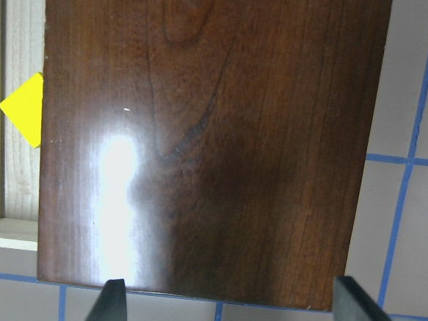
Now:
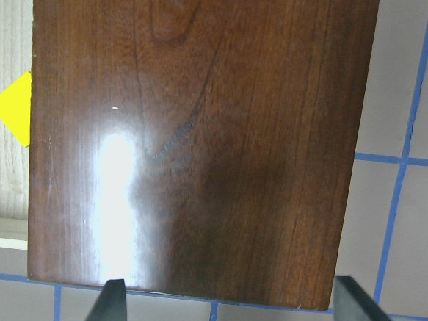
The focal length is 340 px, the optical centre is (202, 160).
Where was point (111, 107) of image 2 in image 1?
[123, 108]
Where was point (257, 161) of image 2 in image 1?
[268, 162]
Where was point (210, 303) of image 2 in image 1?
[215, 303]
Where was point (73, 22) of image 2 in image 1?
[84, 23]
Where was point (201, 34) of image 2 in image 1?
[213, 35]
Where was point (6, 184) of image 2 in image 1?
[13, 185]
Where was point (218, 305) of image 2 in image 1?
[223, 305]
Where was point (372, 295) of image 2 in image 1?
[376, 296]
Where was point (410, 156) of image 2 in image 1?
[416, 156]
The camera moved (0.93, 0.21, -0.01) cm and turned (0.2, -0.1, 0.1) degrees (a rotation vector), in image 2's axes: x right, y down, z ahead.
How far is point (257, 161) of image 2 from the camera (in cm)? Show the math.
In image 1: (268, 162)
Lens distortion: small
Corrected for the turn = (268, 162) rotated by (-0.2, 0.1, -0.1) degrees = (269, 163)
Parallax in x = 269 - 257 = 12 px
Pixels from centre = 269 - 202 = 67 px
Depth = (focal length * move right - pixels from centre * move ahead) / parallax = (340 * 0.93 - 67 * (-0.01)) / 12 = (316.2 - (-0.67)) / 12 = 316.87 / 12 = 26.4 cm
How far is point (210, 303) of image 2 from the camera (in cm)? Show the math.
In image 1: (215, 303)
Lens distortion: small
Corrected for the turn = (215, 303) rotated by (-0.2, 0.1, -0.1) degrees = (216, 304)
Parallax in x = 216 - 210 = 6 px, too small to triangulate
Estimated depth: about 50.2 cm
